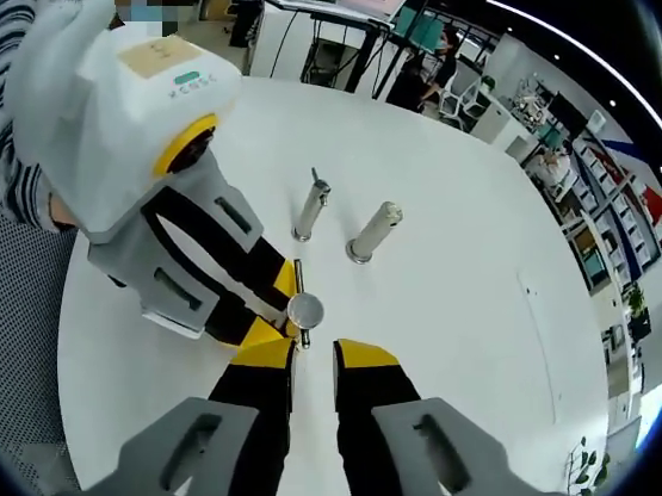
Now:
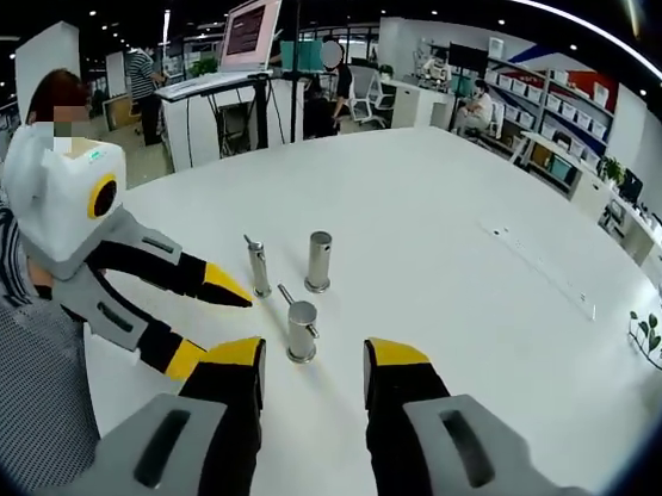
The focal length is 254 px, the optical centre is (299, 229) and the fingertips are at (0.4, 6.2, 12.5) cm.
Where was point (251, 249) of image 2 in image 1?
[316, 187]
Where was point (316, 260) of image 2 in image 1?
[373, 231]
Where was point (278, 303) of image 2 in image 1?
[309, 256]
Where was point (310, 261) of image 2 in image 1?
[367, 228]
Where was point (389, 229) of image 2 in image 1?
[445, 234]
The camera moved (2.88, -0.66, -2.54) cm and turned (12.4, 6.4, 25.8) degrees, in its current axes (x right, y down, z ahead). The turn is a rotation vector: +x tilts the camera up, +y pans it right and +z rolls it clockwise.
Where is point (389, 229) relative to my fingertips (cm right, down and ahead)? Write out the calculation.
Same point in image 1: (445, 234)
Lens distortion: too large to triangulate
Depth by eye ≈ 34.0 cm
Right of the camera ≈ 12.6 cm
Down from the camera ≈ -0.1 cm
From the fingertips = (right, down, depth) - fingertips = (12.6, -0.1, 34.0) - (0.4, 6.2, 12.5) = (12.2, -6.3, 21.5) cm
Between the fingers? no
